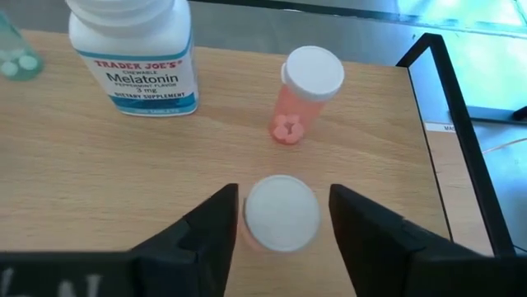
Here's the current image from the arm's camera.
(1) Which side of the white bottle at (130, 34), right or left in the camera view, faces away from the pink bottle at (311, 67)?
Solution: Left
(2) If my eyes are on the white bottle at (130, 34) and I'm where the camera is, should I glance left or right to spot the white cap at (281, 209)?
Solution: Right
